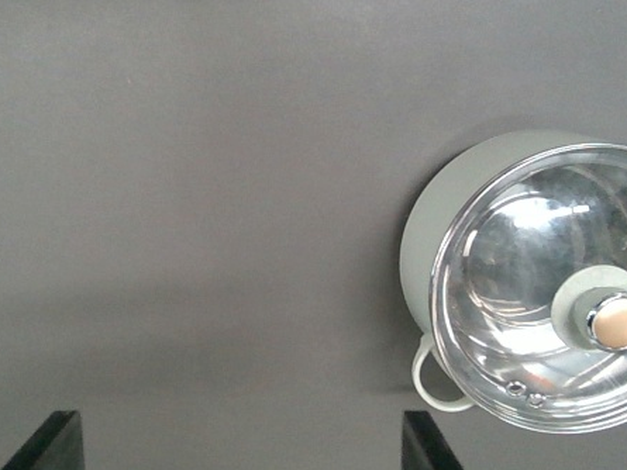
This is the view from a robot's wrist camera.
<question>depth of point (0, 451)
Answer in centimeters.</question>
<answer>60.2 centimetres.</answer>
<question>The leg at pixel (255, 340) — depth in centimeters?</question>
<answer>Can't see any leg.</answer>
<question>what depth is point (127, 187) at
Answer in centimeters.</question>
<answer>54.3 centimetres.</answer>
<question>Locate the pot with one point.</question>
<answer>(565, 287)</answer>
